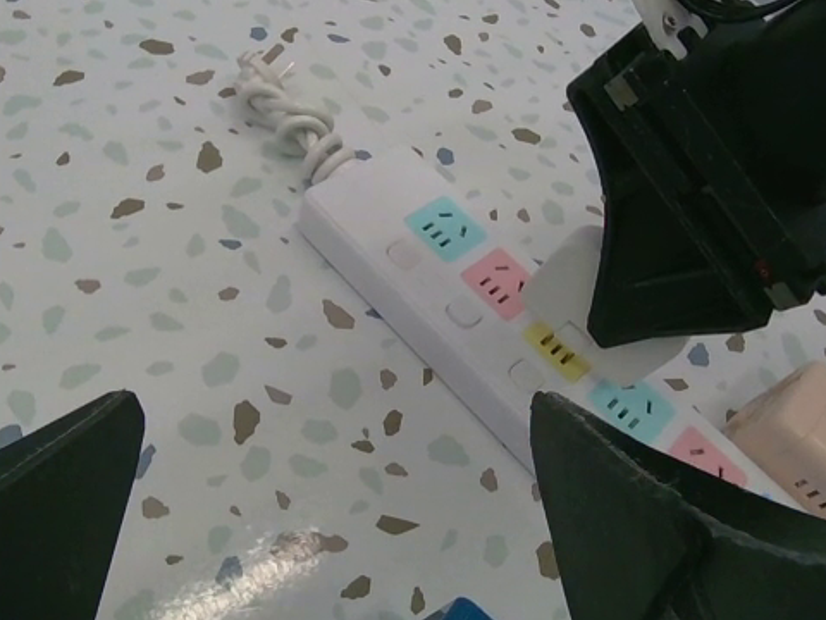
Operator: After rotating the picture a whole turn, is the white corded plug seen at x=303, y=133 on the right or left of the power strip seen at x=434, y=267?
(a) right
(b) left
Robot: (b)
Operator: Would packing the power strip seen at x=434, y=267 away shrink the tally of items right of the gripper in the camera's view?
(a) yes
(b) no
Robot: (a)
